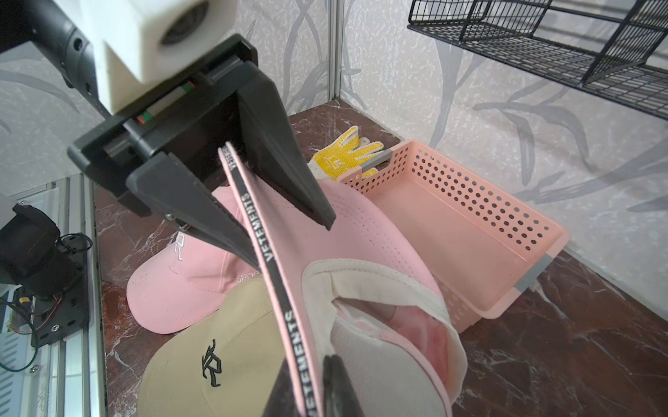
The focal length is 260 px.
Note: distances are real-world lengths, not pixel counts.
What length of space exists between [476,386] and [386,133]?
0.546 metres

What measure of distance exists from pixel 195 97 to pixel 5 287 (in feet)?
1.716

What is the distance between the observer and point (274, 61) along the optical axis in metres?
0.737

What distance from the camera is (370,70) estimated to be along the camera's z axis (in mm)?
751

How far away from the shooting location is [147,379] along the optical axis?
1.052 ft

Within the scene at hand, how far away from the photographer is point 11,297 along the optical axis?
13.97 inches

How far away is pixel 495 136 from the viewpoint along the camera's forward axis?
0.550m

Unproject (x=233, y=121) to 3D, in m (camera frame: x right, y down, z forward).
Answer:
(-0.056, -0.045, 0.143)

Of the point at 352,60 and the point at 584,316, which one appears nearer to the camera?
the point at 584,316

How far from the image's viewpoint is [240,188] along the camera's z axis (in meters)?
0.107

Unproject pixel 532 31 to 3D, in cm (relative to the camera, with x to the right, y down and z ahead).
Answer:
(26.9, -22.5, 39.2)

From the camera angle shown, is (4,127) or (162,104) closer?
(162,104)

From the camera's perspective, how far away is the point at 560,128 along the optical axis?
46.5 cm

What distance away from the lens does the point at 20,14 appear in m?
0.130

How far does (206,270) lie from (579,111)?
604mm

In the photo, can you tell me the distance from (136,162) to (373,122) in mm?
700

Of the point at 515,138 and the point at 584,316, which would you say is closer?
the point at 584,316

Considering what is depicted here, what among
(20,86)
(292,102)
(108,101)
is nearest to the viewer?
(108,101)

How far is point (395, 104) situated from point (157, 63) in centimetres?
71.7

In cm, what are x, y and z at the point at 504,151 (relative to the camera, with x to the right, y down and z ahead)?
(32.8, -10.2, 54.8)

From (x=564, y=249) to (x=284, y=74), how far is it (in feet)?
2.478

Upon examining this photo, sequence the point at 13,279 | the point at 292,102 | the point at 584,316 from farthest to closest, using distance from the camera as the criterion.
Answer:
the point at 292,102 → the point at 584,316 → the point at 13,279

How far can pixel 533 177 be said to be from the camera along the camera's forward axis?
1.716ft
